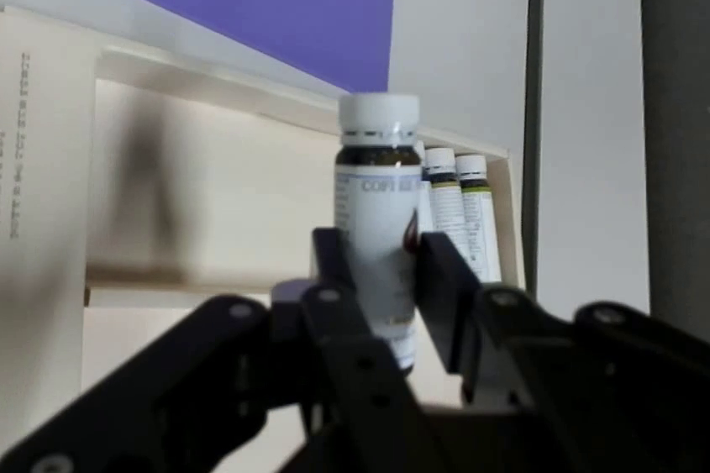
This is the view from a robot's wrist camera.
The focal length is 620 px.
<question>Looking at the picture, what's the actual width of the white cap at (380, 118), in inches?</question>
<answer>0.6 inches</answer>
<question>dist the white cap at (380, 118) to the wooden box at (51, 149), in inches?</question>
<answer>4.3 inches</answer>
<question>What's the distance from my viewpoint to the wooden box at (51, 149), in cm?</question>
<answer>20.4 centimeters</answer>
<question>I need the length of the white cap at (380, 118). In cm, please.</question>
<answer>2.2 centimeters</answer>
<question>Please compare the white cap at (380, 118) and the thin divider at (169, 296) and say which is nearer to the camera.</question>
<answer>the white cap</answer>
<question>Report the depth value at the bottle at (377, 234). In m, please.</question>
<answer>0.161 meters</answer>
